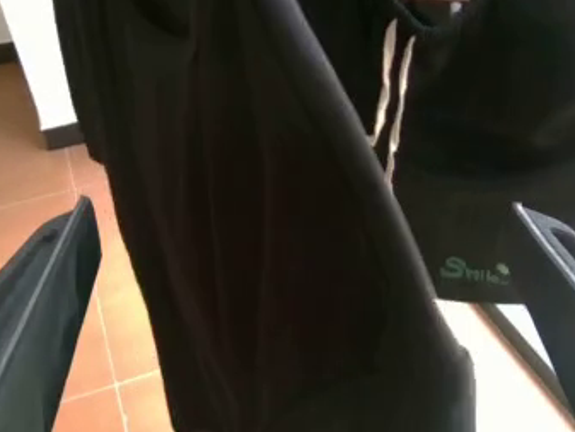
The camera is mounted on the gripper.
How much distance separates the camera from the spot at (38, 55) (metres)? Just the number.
1.703
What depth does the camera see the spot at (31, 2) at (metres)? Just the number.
1.602
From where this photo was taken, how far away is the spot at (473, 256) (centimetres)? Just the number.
64.7
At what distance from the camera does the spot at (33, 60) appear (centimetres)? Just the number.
170.4
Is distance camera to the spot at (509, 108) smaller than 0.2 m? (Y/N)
N
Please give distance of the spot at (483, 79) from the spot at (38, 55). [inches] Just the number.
61.8
